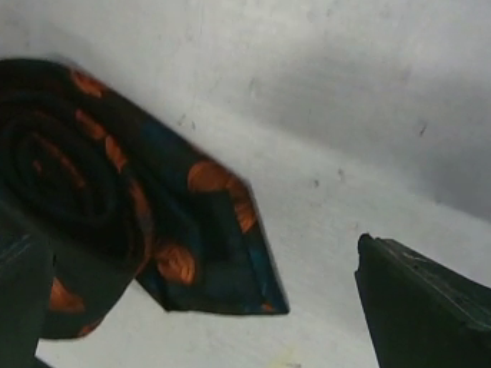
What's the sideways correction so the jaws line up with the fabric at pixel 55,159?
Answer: Left: 5.3 cm.
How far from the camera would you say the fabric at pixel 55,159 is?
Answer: 20.8 cm.
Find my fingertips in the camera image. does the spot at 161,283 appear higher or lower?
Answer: Lower.
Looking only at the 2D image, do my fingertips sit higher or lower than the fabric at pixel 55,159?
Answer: Lower.
